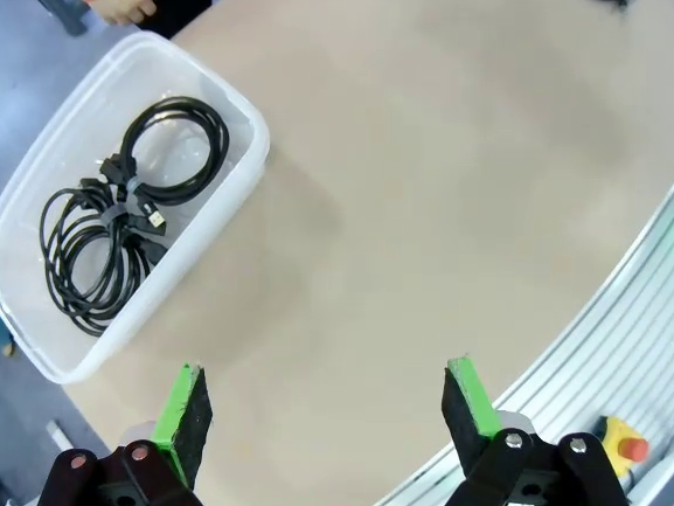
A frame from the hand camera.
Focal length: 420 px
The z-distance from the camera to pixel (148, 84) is 16.6 in.
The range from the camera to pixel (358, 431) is 17.3 in.
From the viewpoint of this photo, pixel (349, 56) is 18.6 in away.
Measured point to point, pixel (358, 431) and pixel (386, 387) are 2.3 in apart.
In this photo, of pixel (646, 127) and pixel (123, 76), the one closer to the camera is pixel (123, 76).
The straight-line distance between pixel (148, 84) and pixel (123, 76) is 1.6 in.
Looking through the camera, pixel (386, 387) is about 17.4 in away.
